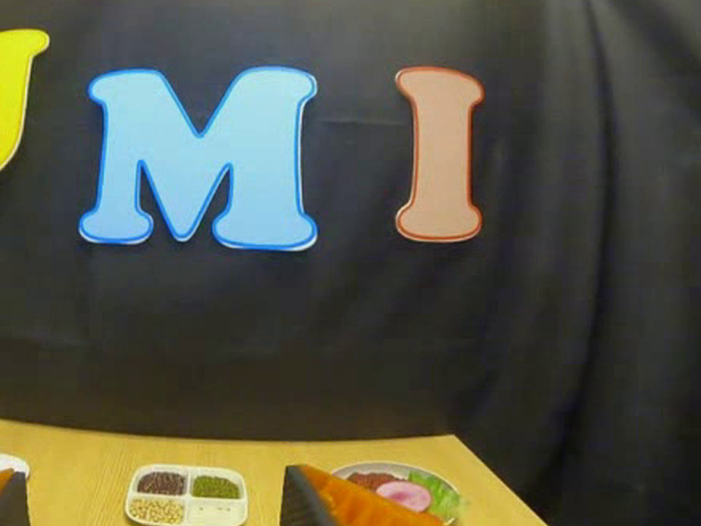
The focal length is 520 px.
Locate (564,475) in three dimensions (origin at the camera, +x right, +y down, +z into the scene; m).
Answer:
(0.428, 0.419, 0.832)

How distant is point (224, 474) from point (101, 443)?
8.21 inches

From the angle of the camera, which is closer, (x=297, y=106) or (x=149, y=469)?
(x=149, y=469)

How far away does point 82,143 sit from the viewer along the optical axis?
0.68m

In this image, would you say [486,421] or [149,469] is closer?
[149,469]

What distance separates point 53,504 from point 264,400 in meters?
0.37

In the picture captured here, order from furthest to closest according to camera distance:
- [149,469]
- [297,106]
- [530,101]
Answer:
[530,101], [297,106], [149,469]

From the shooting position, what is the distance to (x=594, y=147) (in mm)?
831

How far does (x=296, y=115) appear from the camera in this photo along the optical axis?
742 millimetres

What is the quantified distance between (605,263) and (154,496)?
0.82 m

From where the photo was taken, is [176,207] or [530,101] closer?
[176,207]

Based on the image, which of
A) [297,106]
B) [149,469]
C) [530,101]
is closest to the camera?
[149,469]

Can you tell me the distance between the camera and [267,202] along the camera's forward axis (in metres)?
0.75

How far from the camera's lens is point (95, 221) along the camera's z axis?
691 mm

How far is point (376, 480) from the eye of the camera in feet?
2.28

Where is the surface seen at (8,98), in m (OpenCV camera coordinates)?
(-0.501, -0.303, 0.640)

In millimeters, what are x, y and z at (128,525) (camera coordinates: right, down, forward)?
(-236, 362, 509)

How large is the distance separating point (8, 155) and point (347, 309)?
1.925 ft

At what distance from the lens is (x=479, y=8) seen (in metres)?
0.80

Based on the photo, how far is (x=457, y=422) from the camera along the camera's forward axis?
87.4cm

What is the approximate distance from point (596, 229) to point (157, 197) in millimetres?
721

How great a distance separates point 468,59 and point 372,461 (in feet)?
2.45

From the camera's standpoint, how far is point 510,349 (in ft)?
2.83
